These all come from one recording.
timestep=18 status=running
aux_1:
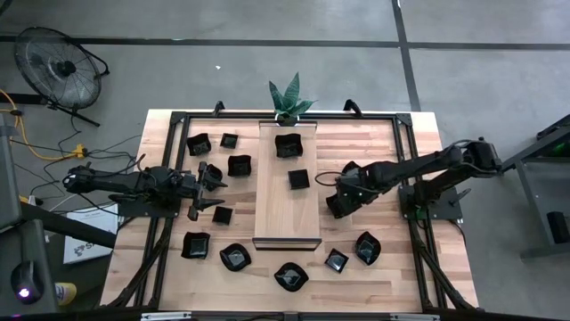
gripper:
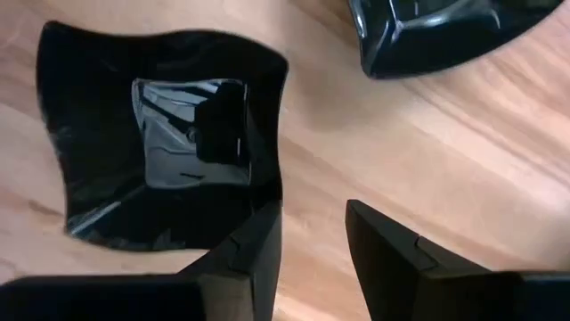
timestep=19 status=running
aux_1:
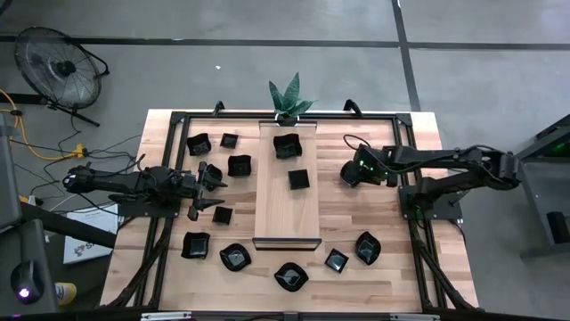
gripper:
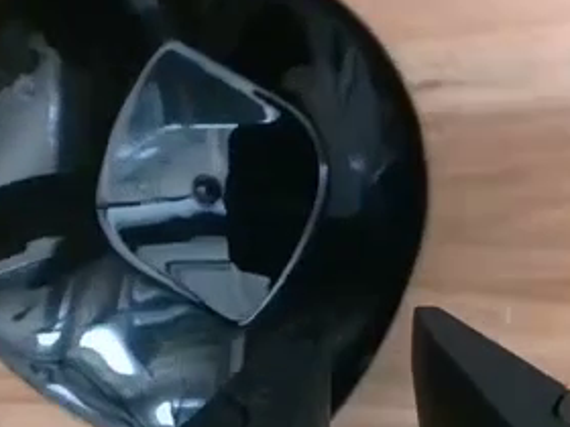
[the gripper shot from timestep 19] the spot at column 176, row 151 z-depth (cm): 12.5
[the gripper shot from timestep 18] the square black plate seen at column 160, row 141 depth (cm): 14.5
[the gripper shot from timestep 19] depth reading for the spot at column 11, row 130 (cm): 13.0
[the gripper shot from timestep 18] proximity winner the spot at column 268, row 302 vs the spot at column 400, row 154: spot at column 268, row 302
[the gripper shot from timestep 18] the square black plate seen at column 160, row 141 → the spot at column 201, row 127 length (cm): 2.3
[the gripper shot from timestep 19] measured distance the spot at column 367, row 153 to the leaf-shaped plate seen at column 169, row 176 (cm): 3.8
